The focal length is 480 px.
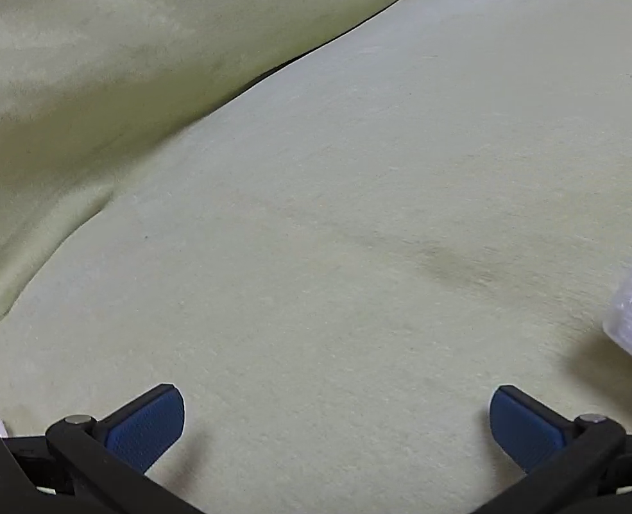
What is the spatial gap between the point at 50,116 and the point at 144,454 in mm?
335

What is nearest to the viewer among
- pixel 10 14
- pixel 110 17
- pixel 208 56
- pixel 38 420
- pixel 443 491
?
pixel 443 491

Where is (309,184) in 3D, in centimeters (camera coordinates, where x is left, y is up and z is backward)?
(0.4, 4.5, -30.0)

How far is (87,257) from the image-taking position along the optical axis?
1.135 ft

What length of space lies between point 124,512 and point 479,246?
18.5 centimetres

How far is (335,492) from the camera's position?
0.150 m

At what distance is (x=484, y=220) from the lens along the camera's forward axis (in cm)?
22.0

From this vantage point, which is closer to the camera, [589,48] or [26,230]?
[589,48]

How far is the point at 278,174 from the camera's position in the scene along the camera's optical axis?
324mm

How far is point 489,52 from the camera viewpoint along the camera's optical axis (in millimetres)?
349

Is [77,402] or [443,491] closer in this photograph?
[443,491]

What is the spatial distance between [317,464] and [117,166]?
1.194ft

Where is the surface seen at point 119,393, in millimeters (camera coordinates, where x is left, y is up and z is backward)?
(101, -68, -224)

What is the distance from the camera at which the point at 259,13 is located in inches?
17.44

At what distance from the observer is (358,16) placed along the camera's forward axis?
518mm

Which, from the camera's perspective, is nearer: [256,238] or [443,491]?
[443,491]

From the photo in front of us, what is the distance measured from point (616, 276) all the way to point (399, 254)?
0.331ft

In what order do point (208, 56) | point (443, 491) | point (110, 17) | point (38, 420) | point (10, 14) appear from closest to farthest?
point (443, 491), point (38, 420), point (10, 14), point (110, 17), point (208, 56)

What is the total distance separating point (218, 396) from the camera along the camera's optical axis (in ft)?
0.660

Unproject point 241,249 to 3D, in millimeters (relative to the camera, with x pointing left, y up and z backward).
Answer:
(43, 5, -276)

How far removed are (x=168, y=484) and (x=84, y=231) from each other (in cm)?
27.4

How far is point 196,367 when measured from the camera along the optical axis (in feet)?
0.720

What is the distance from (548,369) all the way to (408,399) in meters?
0.052
